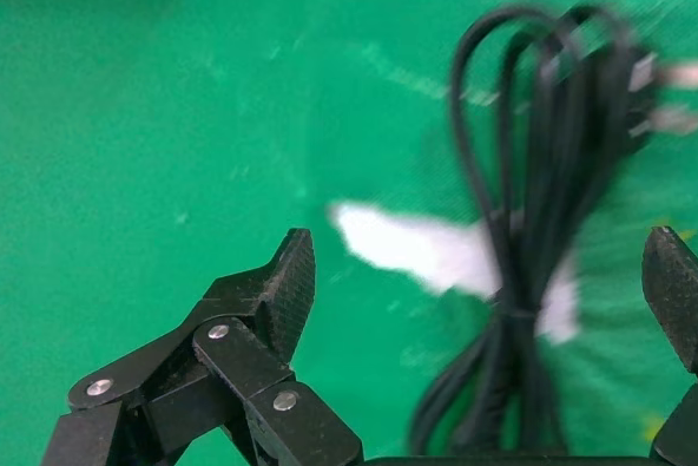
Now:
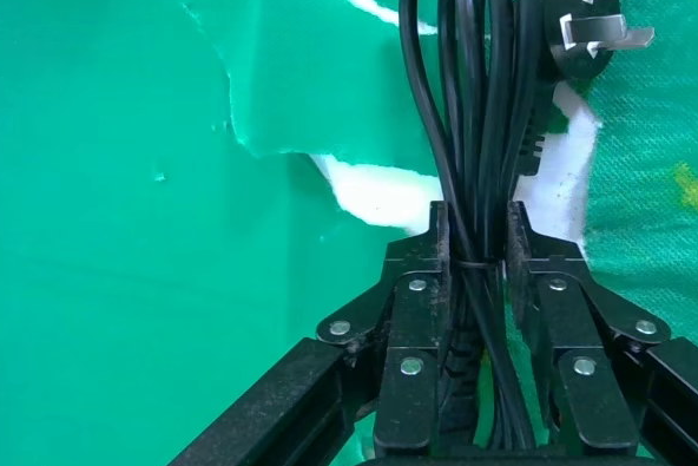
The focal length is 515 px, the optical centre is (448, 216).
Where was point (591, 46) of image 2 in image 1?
moved
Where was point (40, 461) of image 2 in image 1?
out of view
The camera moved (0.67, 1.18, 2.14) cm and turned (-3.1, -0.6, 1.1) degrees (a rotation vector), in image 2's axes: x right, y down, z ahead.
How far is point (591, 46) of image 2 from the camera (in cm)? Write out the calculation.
Same point in image 1: it moved, so can't triangulate
Depth ≈ 14.5 cm
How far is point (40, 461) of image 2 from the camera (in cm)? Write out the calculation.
Same point in image 1: out of view, so can't triangulate
Depth ≈ 28.0 cm
